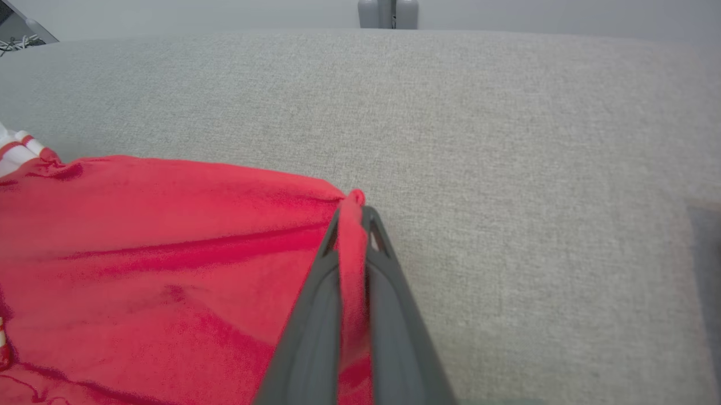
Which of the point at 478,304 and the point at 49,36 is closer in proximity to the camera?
the point at 478,304

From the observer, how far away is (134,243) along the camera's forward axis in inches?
6.05

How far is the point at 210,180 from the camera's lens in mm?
159

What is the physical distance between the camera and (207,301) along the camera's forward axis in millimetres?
139

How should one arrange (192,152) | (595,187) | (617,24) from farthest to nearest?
(617,24) > (192,152) > (595,187)

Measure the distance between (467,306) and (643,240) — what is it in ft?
0.342

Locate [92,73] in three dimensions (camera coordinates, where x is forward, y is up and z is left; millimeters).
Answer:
(293, 143, 297)

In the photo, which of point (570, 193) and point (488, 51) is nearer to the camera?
point (570, 193)

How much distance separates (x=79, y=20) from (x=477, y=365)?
1129mm

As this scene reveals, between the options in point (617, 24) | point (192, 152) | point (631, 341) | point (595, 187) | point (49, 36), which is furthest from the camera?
point (49, 36)

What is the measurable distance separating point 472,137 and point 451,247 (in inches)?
3.12

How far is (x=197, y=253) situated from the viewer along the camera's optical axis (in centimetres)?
15.2

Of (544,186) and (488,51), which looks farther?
(488,51)

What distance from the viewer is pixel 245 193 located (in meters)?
0.156

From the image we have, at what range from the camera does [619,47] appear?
0.225 meters

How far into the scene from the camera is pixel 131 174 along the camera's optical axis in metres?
0.171

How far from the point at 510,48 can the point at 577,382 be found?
24.2 cm

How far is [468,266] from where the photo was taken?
0.151 metres

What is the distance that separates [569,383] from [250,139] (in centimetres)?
23.5

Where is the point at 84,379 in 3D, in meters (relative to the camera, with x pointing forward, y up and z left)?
(0.135, -0.092, 0.142)

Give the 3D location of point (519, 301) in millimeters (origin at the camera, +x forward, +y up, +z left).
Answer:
(142, -50, -80)

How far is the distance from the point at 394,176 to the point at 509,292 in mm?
91

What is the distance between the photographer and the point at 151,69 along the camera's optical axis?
0.913 feet
